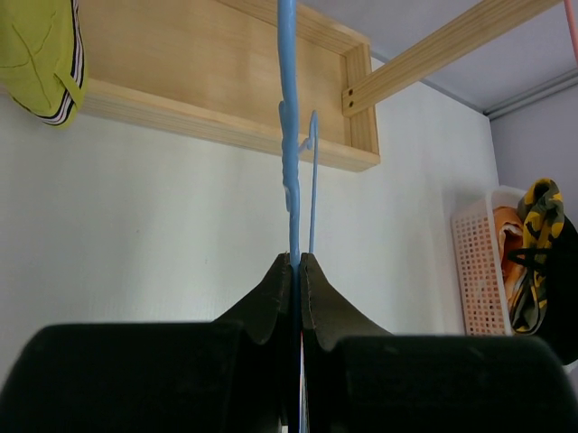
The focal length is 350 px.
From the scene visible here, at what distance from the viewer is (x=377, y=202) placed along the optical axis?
61.8cm

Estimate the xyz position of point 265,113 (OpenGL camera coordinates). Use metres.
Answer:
(-0.041, 0.153, -0.519)

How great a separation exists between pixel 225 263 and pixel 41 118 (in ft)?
0.79

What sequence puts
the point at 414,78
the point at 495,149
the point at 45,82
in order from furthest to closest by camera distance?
the point at 495,149
the point at 414,78
the point at 45,82

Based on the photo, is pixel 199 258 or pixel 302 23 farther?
pixel 302 23

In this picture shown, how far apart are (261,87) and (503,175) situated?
2.403 ft

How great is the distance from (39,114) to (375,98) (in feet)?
1.45

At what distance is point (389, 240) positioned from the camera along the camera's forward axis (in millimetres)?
616

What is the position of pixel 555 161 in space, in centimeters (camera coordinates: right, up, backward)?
(62.5, 13.4, -83.1)

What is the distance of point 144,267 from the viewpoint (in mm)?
389

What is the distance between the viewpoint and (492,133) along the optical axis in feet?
3.14

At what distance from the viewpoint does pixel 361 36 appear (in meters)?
0.61

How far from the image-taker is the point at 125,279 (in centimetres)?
37.5

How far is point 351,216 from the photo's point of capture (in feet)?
1.90

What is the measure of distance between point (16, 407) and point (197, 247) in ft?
1.34

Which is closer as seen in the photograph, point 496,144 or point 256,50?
point 256,50

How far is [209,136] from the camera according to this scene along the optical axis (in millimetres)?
451
